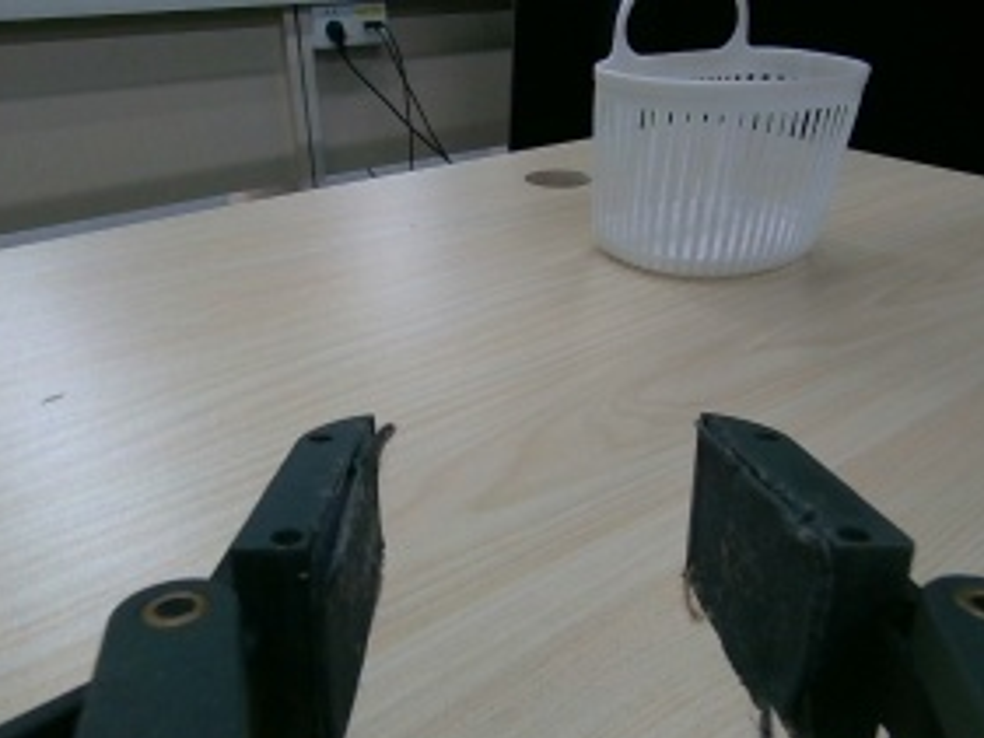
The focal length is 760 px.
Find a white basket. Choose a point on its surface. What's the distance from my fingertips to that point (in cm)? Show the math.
Where the fingertips would meet: at (544, 470), depth ≈ 11.4 cm
White basket: at (723, 120), depth ≈ 33.8 cm
Ahead = object depth - fingertip depth = 33.8 - 11.4 = 22.4 cm
Right of the fingertips ≈ 9.9 cm
Down from the fingertips ≈ -14.2 cm
Total distance = √(ahead² + right² + down²) = √(22.4² + 9.9² + (-14.2)²) = 28.3 cm
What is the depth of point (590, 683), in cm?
18.0
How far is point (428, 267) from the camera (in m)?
0.410
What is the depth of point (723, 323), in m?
0.351
